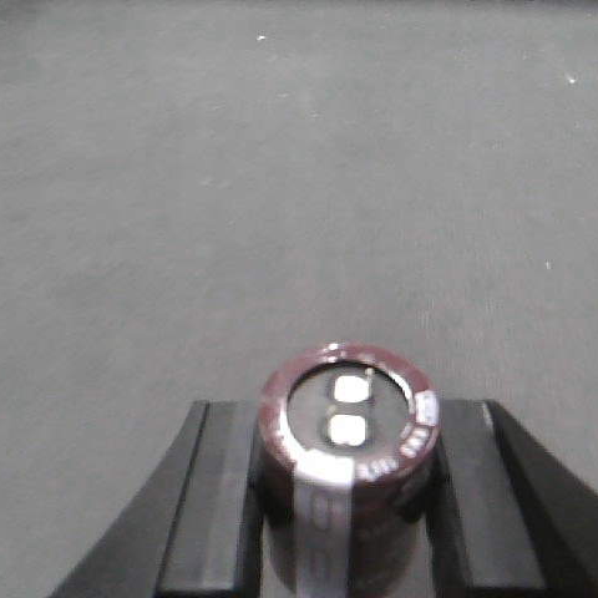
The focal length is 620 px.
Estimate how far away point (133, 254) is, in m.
0.44
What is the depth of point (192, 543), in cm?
7.9
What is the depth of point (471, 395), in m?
0.37
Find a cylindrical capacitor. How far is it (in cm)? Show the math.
Location: (349, 414)
Endpoints: (262, 470), (430, 470)
Span in the image = 430 - 262 = 168 px
Actual span ≈ 2.6 cm
Distance = focal length · actual span / span in the image = 620 · 2.6 / 168 = 9.6 cm
